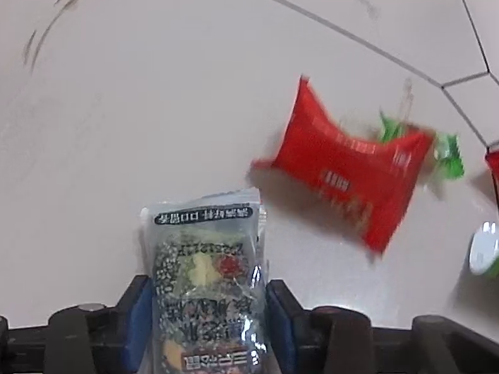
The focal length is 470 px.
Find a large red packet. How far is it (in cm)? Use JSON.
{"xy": [367, 180], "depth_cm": 17.1}
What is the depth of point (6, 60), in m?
0.248
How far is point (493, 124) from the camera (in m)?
0.225
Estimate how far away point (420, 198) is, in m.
0.199
